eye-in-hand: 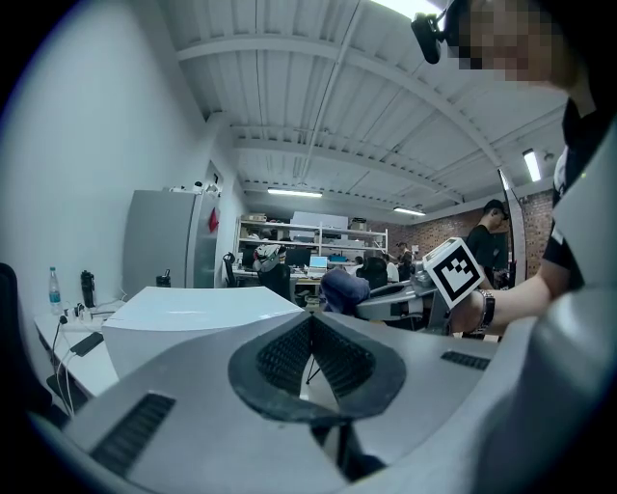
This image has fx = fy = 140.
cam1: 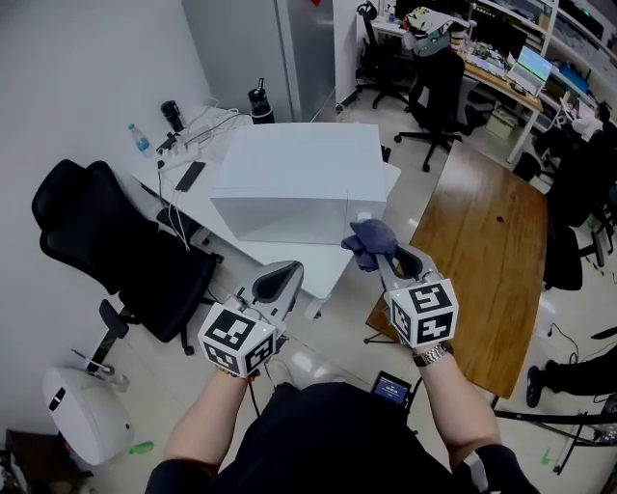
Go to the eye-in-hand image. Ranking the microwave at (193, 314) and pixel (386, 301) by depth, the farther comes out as the microwave at (193, 314).
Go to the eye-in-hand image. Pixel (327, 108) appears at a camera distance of 140 cm.
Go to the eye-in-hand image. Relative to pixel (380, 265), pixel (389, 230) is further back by 283 cm.
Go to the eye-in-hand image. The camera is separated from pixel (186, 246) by 71 cm.
